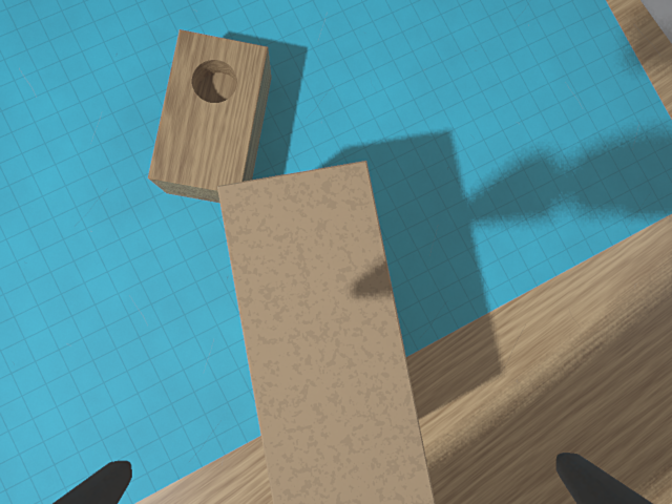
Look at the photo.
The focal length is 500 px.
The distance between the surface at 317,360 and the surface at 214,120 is 172 millimetres.
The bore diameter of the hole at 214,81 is 29 millimetres.
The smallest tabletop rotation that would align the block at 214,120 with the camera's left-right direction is 80 deg.
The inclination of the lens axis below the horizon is 83 deg.
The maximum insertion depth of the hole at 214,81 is 19 millimetres.
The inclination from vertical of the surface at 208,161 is 90 deg.
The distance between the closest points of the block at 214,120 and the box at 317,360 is 11 millimetres.
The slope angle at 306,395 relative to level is 0 deg.
